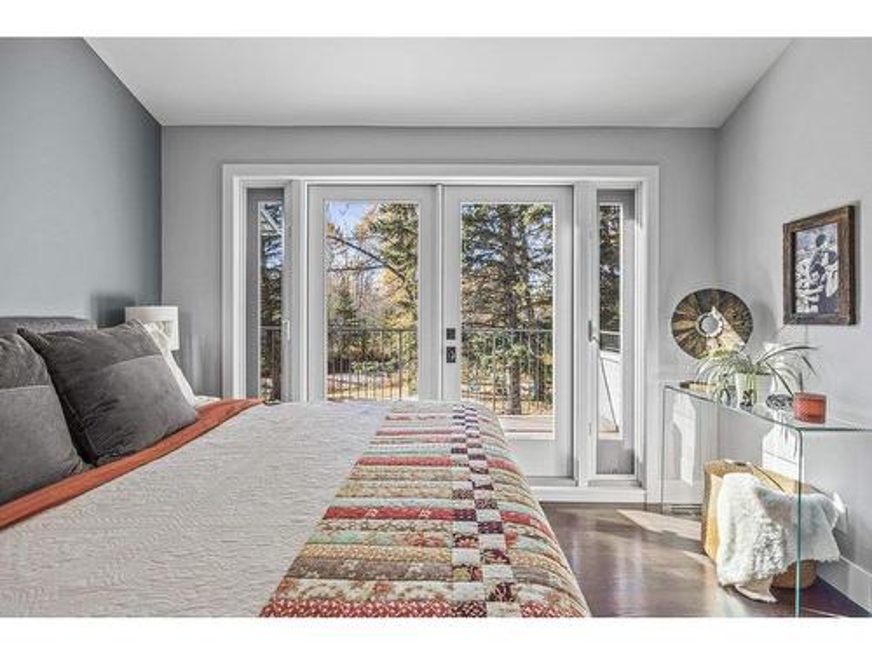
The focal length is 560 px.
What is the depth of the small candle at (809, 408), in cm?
226.2
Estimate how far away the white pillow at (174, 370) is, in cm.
257.4
